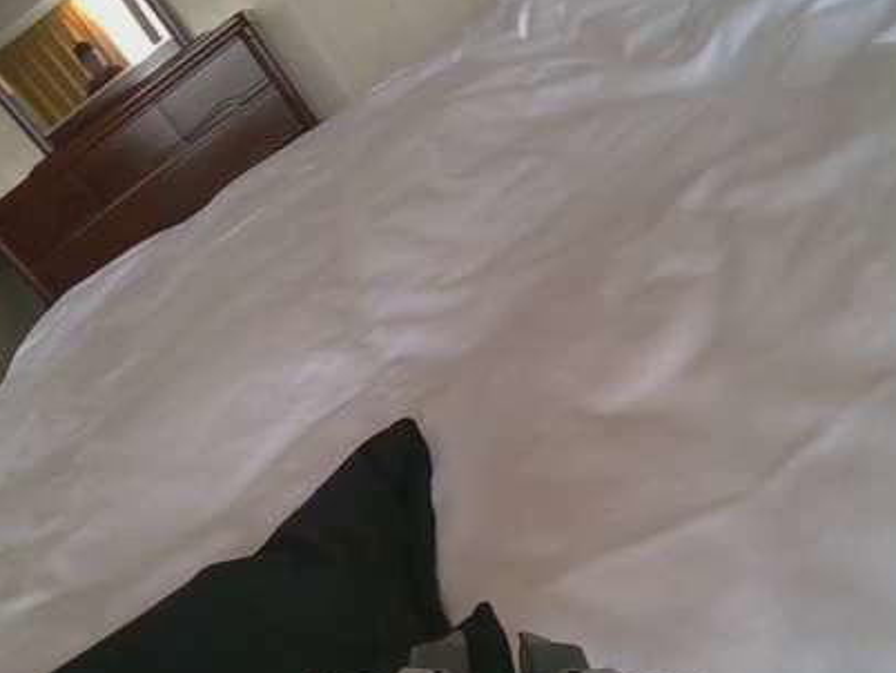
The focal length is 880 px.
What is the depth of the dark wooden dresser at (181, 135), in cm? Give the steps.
Real size ≈ 111.3 cm
Opposite edges: (8, 255), (279, 68)
Apparent size = √((279 − 8)² + (255 − 68)²) = 329 px
Distance = focal length × real size ÷ apparent size = 880 × 111.3 ÷ 329 = 297.7 cm
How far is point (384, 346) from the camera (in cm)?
54.9
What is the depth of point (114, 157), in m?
2.859
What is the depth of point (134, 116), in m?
2.815
